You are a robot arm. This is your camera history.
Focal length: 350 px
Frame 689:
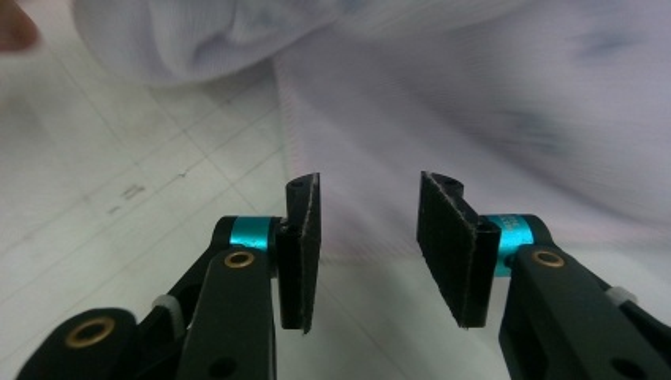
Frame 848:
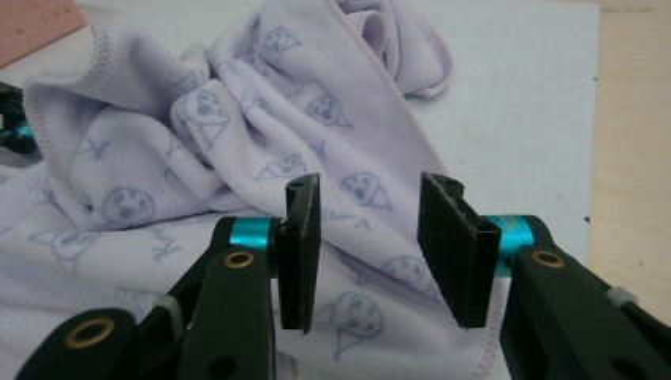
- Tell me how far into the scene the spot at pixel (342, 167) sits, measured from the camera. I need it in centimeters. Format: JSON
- {"estimate_cm": 16.1}
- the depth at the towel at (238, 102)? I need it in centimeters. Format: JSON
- {"estimate_cm": 17.2}
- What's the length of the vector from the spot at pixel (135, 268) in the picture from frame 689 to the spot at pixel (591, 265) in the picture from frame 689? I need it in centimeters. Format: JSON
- {"estimate_cm": 15.2}
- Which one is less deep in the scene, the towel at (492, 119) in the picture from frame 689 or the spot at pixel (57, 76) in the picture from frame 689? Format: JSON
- {"estimate": "towel at (492, 119) in the picture from frame 689"}
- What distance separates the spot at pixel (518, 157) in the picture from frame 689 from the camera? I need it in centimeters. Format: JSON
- {"estimate_cm": 13.0}
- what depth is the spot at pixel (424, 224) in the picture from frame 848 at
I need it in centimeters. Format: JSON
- {"estimate_cm": 9.8}
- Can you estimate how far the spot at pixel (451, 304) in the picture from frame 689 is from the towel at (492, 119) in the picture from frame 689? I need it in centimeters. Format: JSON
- {"estimate_cm": 8.9}
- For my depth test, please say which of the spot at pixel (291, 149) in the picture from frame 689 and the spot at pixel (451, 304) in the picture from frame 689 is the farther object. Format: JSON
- {"estimate": "spot at pixel (291, 149) in the picture from frame 689"}
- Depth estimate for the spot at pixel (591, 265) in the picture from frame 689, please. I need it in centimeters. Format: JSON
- {"estimate_cm": 10.8}
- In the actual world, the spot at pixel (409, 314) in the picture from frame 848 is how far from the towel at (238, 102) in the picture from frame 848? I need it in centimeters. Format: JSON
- {"estimate_cm": 12.6}
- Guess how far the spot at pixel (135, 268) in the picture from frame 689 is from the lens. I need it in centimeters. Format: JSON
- {"estimate_cm": 12.0}
